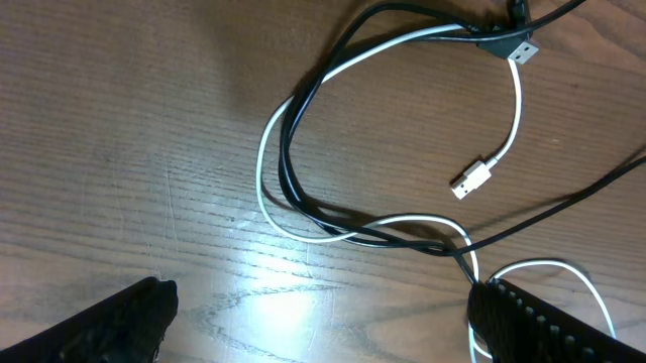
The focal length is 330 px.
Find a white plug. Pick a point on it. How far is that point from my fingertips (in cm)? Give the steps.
Where the fingertips would meet: pixel (322, 297), depth ≈ 9.5 cm
White plug: pixel (476, 174), depth ≈ 21.6 cm
Forward = object depth - fingertip depth = 21.6 - 9.5 = 12.1 cm
Right of the fingertips ≈ 10.1 cm
Down from the fingertips ≈ -3.8 cm
Straight-line distance = sqrt(forward^2 + right^2 + down^2) = sqrt(12.1^2 + 10.1^2 + (-3.8)^2) = 16.2 cm
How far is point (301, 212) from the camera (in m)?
0.206
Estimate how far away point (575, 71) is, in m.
0.205
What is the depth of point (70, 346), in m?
0.061
